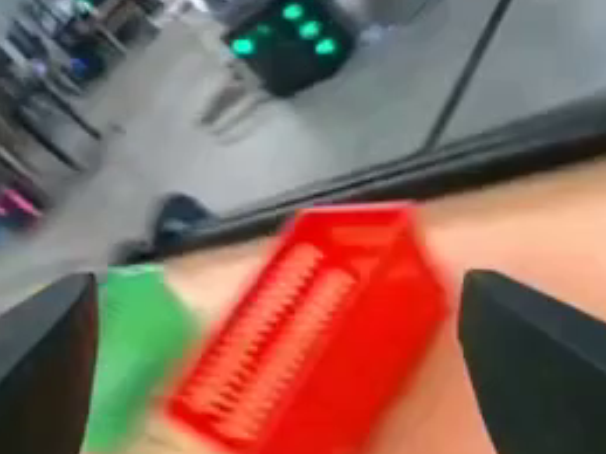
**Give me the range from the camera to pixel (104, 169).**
513.3 cm from the camera.

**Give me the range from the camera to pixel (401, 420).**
37.6 cm from the camera.

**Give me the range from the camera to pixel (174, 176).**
451.1 cm from the camera.

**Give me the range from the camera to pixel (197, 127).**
474.8 cm from the camera.

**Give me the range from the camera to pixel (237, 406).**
43.9 cm from the camera.

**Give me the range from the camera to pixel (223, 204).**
358.7 cm from the camera.

